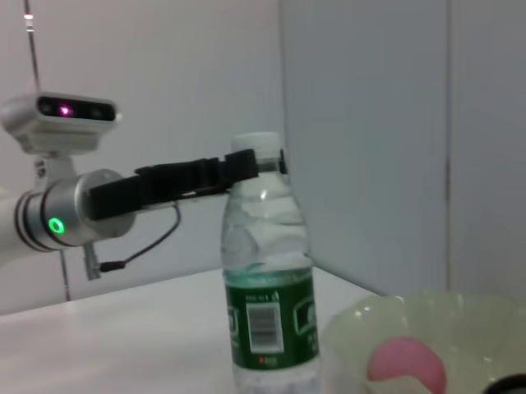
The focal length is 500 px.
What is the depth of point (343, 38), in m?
0.702
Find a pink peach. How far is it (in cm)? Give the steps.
Location: (407, 368)
Edge pixels: (372, 355), (445, 370)
Size in pixels = √((445 - 372)² + (370 - 355)²) = 75 px
True size ≈ 6.2 cm
Distance from the camera = focal length · true size / size in pixels = 500 · 6.2 / 75 = 41.3 cm
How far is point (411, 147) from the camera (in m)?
0.613
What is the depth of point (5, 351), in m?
0.623
